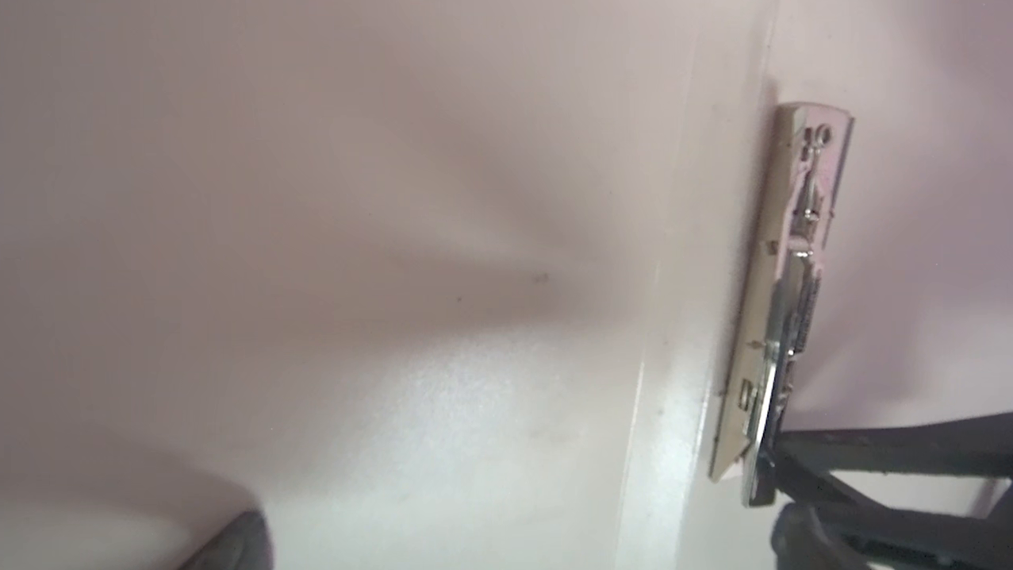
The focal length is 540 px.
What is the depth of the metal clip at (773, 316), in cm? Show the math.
Real size ≈ 8.9 cm
Endpoints: (743, 468), (816, 105)
Apparent size = √((816 − 743)² + (468 − 105)²) = 370 px
Depth = focal length × real size / apparent size = 540 × 8.9 / 370 = 13.0 cm
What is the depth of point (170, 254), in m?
0.072
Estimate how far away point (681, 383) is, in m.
0.126
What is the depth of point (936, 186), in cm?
15.9
